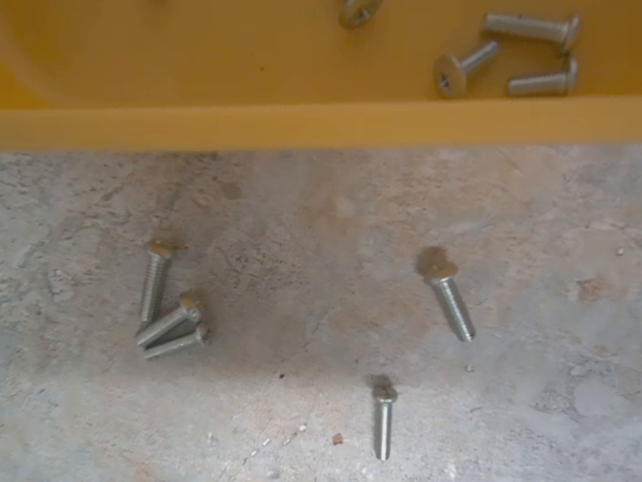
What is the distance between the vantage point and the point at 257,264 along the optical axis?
13.9cm

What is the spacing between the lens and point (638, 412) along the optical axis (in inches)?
5.63

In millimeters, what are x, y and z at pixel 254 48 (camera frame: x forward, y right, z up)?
(131, -19, 48)

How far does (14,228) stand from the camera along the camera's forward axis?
13.7cm

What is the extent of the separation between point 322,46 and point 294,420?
0.339ft

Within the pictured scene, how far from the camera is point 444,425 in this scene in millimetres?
143

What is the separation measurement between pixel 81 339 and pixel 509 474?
0.468 ft

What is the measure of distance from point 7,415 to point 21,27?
11.3cm

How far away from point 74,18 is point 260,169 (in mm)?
63

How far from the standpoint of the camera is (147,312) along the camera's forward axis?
0.136 meters

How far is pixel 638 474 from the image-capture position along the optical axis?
0.474 feet

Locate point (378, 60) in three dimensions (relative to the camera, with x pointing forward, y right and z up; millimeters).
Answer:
(132, 15, 44)

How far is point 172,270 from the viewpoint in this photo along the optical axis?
0.139 meters

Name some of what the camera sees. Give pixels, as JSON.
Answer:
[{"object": "yellow storage box", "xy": [283, 122]}]

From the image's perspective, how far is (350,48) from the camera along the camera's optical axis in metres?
0.132
